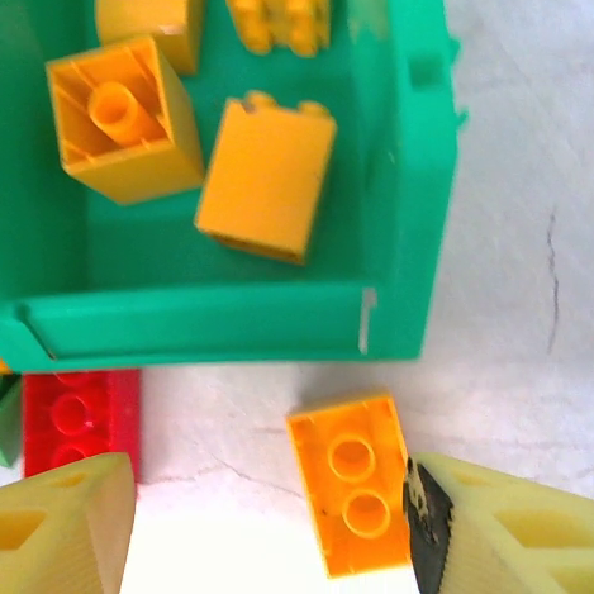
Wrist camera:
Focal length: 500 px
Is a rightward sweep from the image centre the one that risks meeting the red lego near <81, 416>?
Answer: no
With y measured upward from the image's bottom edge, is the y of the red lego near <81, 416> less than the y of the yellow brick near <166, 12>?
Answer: yes
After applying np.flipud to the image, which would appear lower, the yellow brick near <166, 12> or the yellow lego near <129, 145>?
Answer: the yellow brick
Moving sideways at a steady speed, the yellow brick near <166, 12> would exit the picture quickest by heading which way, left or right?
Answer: left
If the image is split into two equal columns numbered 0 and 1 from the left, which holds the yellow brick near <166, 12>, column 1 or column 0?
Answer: column 0
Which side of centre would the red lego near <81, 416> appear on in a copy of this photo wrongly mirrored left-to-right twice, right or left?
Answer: left
